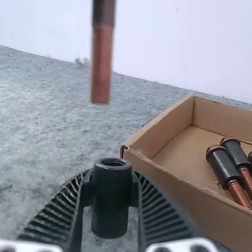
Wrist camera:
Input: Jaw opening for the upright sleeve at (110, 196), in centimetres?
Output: 2.1 cm
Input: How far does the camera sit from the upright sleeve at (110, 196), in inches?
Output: 4.6 in
